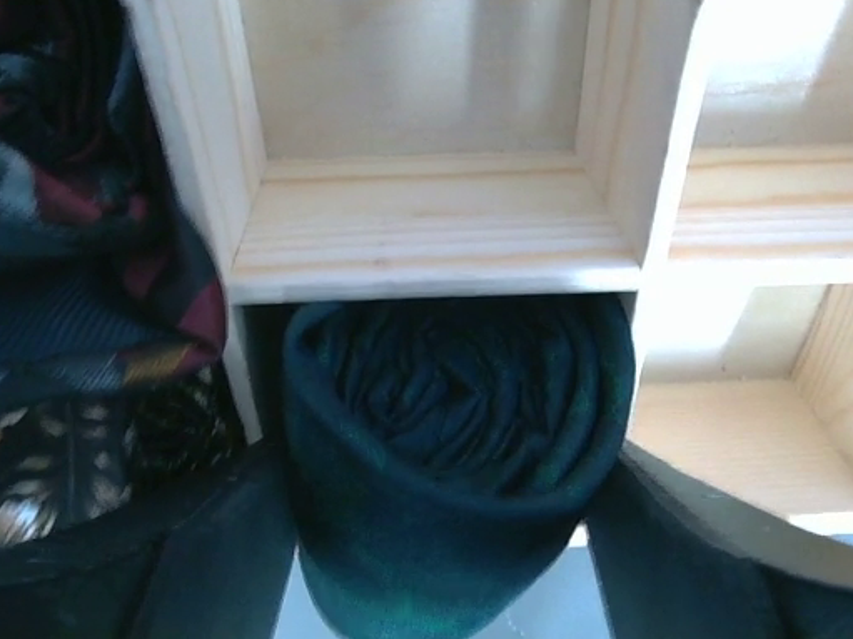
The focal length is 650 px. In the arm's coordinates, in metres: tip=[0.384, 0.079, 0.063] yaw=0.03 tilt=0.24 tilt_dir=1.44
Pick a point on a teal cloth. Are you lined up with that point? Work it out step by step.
Teal cloth: at (458, 426)
Where the gripper would land: (435, 436)
Offset right in the image ~ 0.004 m
Offset up in the image ~ 0.026 m
Image right, in the arm's axes = (cos(yaw), sin(yaw)) = (cos(0.03), sin(0.03)) = (1.000, 0.030)
Image up, in the arm's axes = (-sin(yaw), cos(yaw)) = (-0.030, 1.000)
Move = offset right * image right + offset up * image up = 0.004 * (1.000, 0.030) + 0.026 * (-0.030, 1.000) = (0.003, 0.026) m
New position = tip + move = (0.384, 0.079) + (0.003, 0.026) = (0.387, 0.105) m
Length of the move = sqrt(0.003**2 + 0.026**2) = 0.026 m
Lined up (within 0.02 m)? 0.026 >= 0.02, so no
